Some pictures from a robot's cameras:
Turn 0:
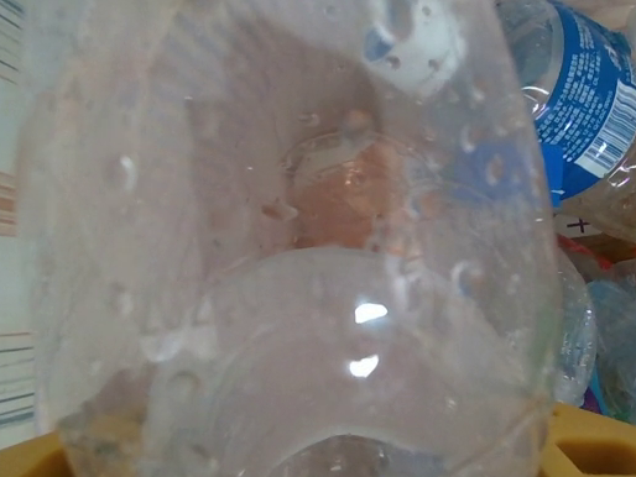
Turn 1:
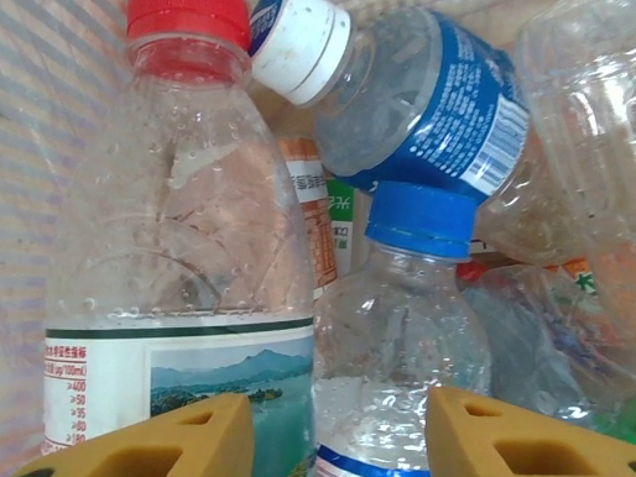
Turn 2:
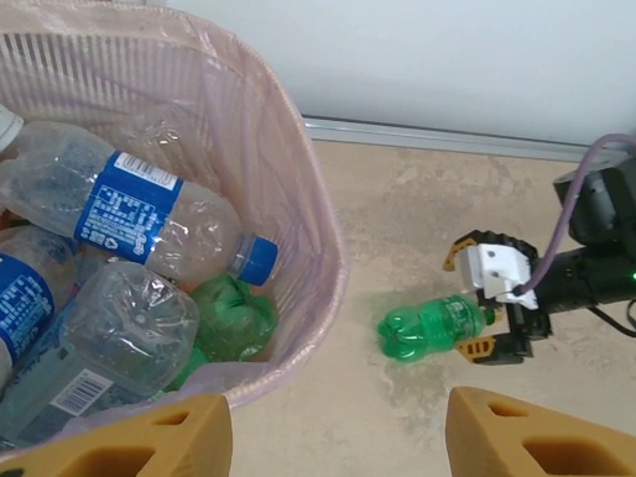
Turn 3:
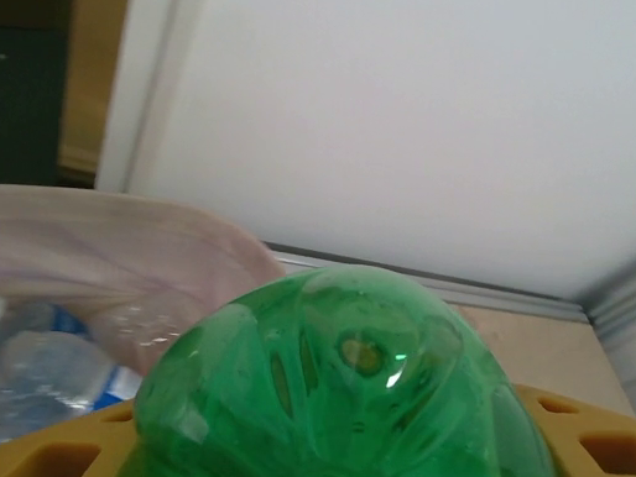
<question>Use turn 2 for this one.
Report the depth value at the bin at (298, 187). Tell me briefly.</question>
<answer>Maybe 28.6cm.</answer>
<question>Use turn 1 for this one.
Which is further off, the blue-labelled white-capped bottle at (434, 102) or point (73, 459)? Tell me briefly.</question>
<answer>The more distant is the blue-labelled white-capped bottle at (434, 102).</answer>
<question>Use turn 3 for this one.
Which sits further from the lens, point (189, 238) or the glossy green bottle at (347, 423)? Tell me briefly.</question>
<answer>It would be point (189, 238).</answer>
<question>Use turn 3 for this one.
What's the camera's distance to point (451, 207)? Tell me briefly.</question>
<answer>I'd say 75.8cm.</answer>
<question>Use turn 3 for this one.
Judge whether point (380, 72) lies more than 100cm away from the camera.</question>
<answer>nope</answer>
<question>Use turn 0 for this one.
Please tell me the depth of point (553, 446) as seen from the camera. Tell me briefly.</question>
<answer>It's about 6.8cm away.</answer>
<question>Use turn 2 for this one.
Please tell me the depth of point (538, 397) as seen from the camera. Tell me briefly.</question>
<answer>About 59.0cm.</answer>
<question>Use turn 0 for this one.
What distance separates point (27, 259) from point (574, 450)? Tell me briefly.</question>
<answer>It's about 29.1cm.</answer>
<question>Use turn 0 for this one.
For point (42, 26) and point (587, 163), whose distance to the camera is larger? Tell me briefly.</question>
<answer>The more distant is point (42, 26).</answer>
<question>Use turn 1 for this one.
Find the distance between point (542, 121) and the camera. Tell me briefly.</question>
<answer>15.0cm, roughly.</answer>
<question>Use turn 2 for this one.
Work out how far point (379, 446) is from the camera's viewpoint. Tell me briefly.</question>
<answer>That's 50.4cm.</answer>
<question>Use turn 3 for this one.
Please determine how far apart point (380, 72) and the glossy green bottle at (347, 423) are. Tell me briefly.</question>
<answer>It comes to 53.2cm.</answer>
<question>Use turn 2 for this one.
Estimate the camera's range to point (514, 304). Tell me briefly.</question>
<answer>Looks like 46.3cm.</answer>
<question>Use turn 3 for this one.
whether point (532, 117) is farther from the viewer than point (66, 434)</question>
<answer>yep</answer>
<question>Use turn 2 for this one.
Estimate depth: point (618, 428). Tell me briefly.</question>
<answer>60.0cm.</answer>
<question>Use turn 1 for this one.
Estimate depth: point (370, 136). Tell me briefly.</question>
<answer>Roughly 14.2cm from the viewpoint.</answer>
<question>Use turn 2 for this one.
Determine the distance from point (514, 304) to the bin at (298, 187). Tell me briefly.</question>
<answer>Around 28.4cm, point to point.</answer>
